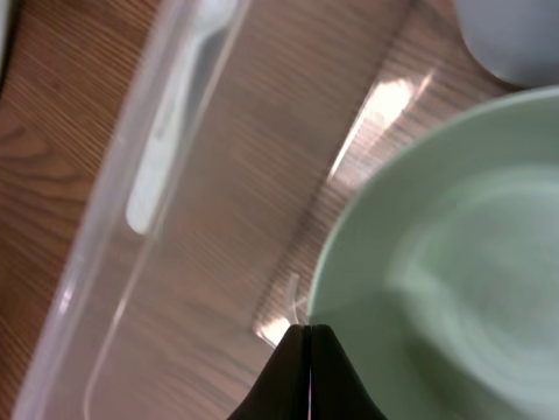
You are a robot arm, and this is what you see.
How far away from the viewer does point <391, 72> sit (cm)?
around 15.3 cm

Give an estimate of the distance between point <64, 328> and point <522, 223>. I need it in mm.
around 256 mm

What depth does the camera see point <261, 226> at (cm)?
around 18.1 cm

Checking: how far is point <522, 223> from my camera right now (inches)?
around 4.9 in

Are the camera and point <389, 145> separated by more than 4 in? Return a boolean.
true

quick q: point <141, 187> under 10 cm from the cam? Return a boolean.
false

